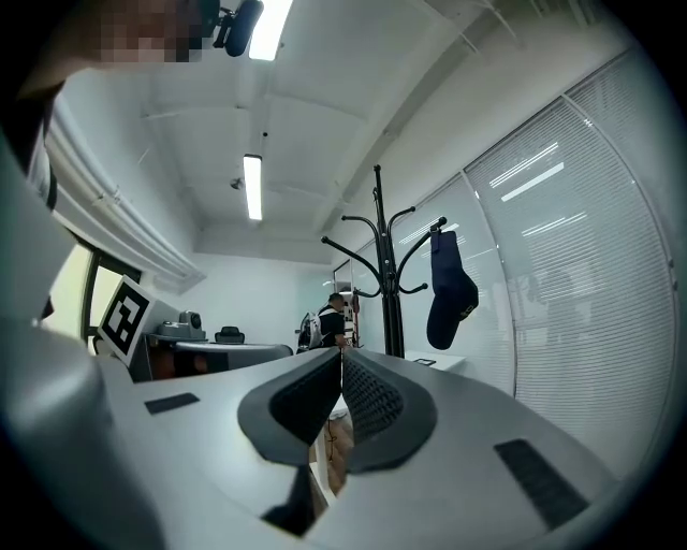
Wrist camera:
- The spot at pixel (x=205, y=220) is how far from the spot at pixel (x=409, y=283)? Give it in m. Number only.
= 3.5
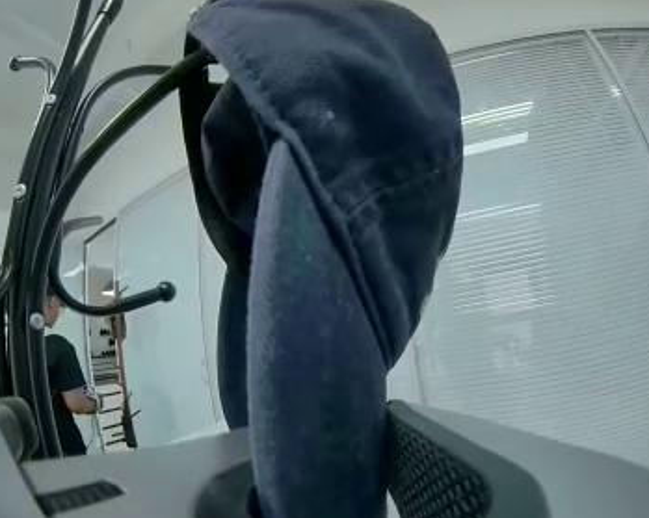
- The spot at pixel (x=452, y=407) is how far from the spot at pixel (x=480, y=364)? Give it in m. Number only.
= 0.2
